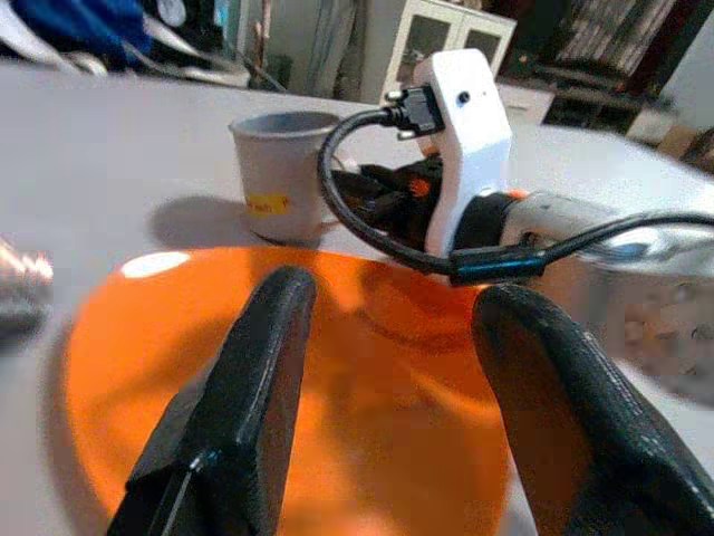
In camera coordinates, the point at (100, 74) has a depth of 22.2 inches.
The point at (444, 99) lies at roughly 7.8 inches from the camera.
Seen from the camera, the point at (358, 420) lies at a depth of 9.1 inches.
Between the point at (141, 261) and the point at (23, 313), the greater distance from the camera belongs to the point at (141, 261).
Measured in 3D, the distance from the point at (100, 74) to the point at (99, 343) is 19.2 inches.
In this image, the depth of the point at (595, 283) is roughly 7.4 inches.
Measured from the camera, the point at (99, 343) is 8.5 inches away.
